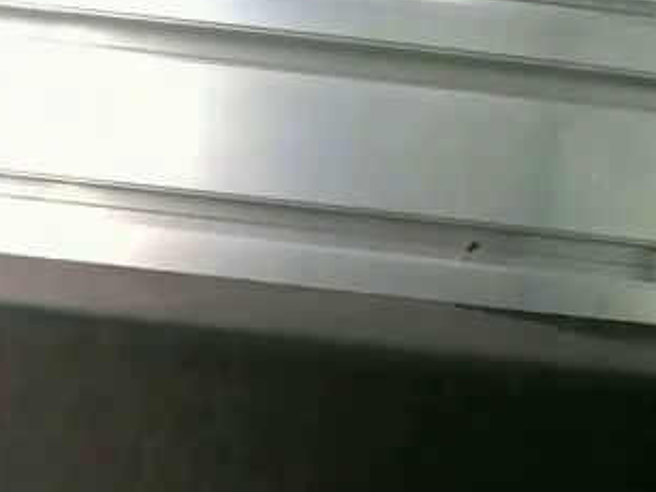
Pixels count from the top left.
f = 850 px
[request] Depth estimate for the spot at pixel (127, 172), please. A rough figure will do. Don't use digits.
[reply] Two hundred four millimetres.
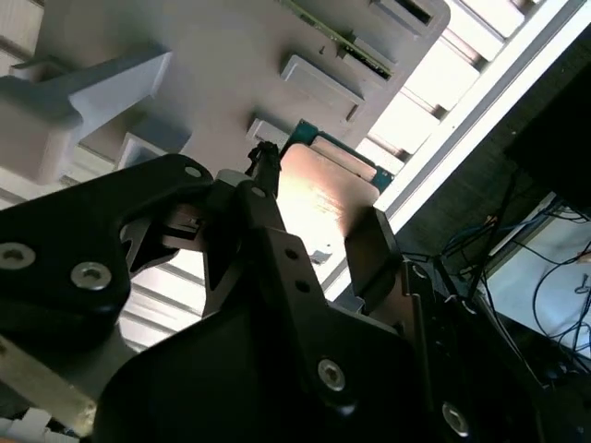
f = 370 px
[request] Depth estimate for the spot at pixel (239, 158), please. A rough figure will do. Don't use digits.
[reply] Two hundred seventy-six millimetres.
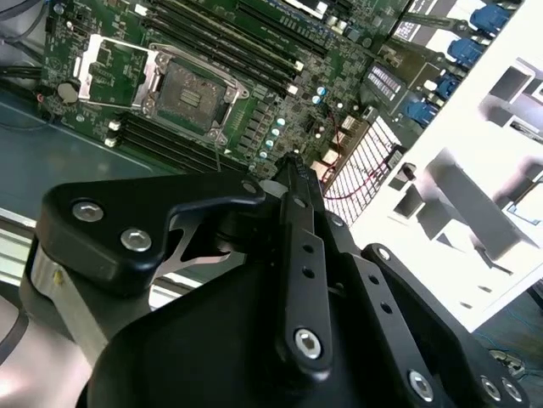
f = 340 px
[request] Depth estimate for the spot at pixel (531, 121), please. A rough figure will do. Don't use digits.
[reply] Three hundred fifty millimetres.
